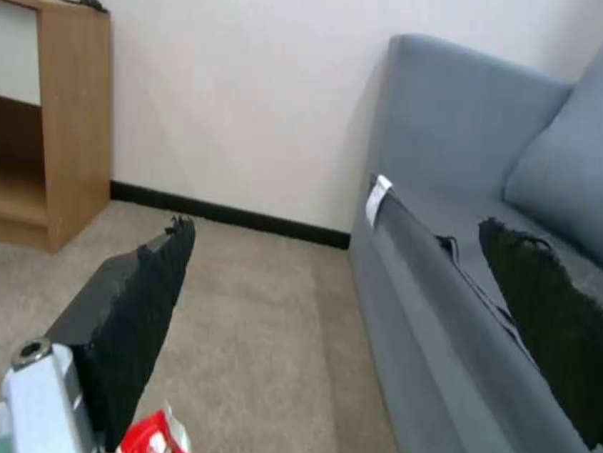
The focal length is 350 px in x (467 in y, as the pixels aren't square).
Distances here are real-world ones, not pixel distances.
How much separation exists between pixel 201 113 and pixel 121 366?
110.7 centimetres

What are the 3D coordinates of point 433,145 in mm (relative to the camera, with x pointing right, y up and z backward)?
(383, 176, -1002)

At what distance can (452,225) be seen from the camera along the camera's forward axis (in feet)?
2.157

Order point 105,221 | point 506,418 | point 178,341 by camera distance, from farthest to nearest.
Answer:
1. point 105,221
2. point 178,341
3. point 506,418

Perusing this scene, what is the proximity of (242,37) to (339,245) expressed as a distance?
0.606 m

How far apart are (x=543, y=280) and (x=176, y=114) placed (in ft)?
3.776

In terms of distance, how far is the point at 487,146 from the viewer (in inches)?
39.20

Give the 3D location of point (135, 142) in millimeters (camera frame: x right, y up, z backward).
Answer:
(-528, 201, -1128)

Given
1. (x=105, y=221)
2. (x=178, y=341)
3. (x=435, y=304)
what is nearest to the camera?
(x=435, y=304)

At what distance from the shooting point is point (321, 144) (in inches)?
45.71

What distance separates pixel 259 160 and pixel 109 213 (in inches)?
18.86

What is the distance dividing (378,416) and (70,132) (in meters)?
0.889

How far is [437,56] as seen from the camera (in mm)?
970

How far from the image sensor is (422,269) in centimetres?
61.0

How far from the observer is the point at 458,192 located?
0.956 meters

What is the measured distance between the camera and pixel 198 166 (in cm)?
115.8

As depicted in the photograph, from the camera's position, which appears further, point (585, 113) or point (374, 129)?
point (374, 129)

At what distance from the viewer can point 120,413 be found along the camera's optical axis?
0.267 feet

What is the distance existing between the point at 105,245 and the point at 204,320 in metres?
0.358

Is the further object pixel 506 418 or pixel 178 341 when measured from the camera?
pixel 178 341

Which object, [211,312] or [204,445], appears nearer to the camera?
[204,445]

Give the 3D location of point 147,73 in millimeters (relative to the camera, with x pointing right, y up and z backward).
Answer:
(-468, 350, -1075)

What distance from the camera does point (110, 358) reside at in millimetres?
79
